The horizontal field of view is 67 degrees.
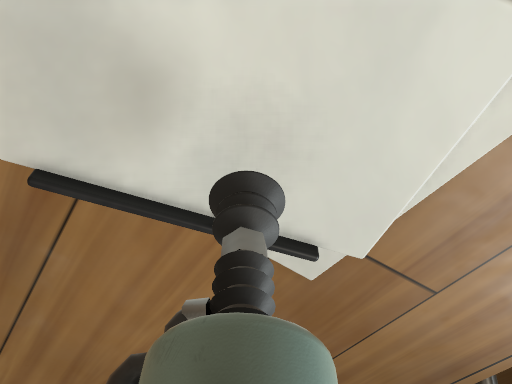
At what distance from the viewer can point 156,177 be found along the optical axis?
159 mm

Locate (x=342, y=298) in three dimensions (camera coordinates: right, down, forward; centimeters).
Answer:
(6.8, 8.3, 30.0)

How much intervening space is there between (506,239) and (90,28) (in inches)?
10.73

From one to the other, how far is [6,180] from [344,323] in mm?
268

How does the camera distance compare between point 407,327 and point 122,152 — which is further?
point 407,327

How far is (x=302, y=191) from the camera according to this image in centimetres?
16.3

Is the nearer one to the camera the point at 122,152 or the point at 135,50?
the point at 135,50

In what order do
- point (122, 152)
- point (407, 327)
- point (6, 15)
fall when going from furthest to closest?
point (407, 327)
point (122, 152)
point (6, 15)

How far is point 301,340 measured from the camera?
6.9 cm

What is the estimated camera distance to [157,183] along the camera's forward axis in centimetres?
16.1

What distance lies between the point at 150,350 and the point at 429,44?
121 millimetres

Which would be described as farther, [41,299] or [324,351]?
[41,299]

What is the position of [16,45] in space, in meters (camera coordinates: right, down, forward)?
(-0.079, -0.048, 0.126)

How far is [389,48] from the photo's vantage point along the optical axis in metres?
0.126

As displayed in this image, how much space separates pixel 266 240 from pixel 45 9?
9.9 cm

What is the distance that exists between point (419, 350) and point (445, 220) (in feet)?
0.530

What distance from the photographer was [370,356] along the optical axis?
354 millimetres

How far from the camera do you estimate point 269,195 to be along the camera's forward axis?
11.8 cm

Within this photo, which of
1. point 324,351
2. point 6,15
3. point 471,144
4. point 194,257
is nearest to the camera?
point 324,351

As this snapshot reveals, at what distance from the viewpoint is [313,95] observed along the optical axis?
0.136 m

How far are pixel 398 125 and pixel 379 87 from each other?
0.71 inches

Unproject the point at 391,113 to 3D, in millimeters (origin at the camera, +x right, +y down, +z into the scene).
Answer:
(50, -29, 140)

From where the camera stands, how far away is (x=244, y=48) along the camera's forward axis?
126 mm
